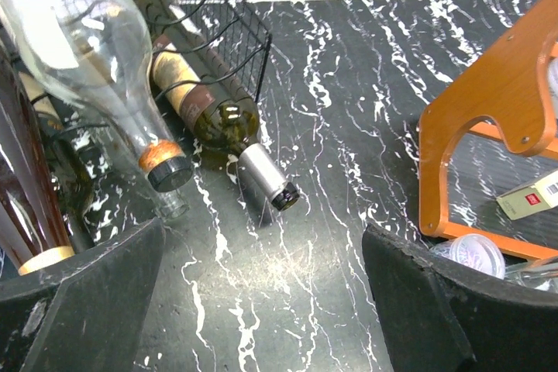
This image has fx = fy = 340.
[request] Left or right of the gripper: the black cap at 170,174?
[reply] left
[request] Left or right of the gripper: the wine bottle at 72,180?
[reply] left
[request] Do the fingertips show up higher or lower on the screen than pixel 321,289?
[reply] higher
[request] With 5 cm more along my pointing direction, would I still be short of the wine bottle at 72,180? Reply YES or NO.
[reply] YES
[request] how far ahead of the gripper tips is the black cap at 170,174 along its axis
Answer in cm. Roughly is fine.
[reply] 6
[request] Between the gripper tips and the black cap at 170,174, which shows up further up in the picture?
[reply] the black cap at 170,174
